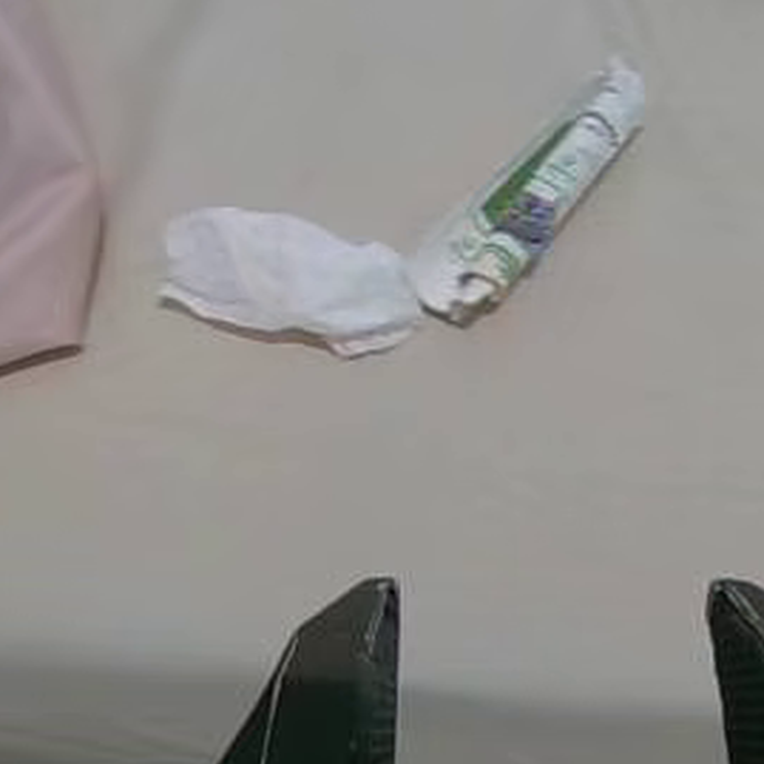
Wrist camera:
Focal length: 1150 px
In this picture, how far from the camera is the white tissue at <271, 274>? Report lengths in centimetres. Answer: 43.1 centimetres.
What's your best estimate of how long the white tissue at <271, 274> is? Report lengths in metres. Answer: 0.100 metres.
